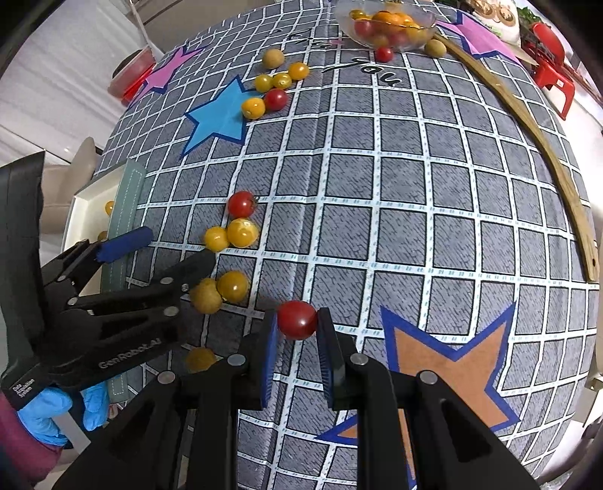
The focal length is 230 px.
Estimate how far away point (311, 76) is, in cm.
19.4
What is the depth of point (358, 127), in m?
0.17
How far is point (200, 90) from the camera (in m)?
0.25
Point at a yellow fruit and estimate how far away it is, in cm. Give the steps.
Pixel: (214, 239)
Edges: (213, 227), (218, 252)
Size in the image = sqrt((218 - 213)^2 + (252 - 227)^2) = 25 px
True size: about 2.0 cm
Distance from the camera = focal length * true size / size in the image = 230 * 2.0 / 25 = 18.4 cm
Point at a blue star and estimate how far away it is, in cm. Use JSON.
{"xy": [218, 118], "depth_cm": 21.7}
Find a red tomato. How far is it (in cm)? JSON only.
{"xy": [241, 203], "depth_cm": 16.3}
